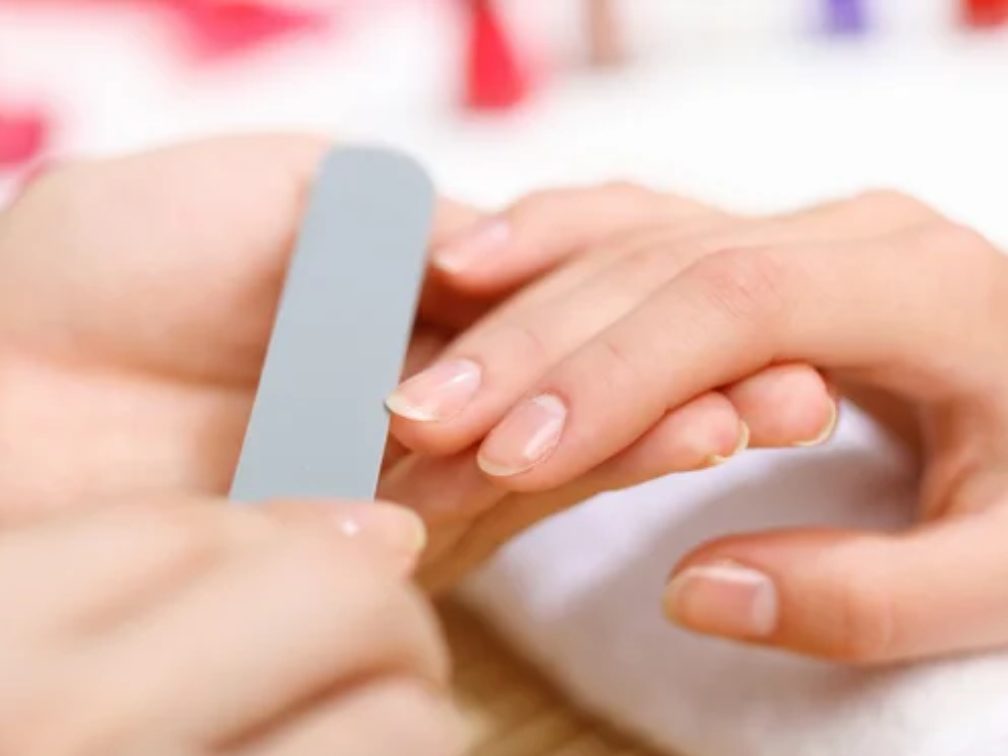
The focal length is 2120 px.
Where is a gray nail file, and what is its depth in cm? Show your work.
Position in the image: (340, 334)
Edge pixels: (295, 496), (389, 155)
Span in the image = sqrt((389 - 295)^2 + (496 - 155)^2) = 354 px
Real span ≈ 5.4 cm
Depth = focal length * real span / span in the image = 2120 * 5.4 / 354 = 32.3 cm
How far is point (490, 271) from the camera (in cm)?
35.3
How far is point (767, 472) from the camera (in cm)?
37.8
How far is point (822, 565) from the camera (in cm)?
32.4
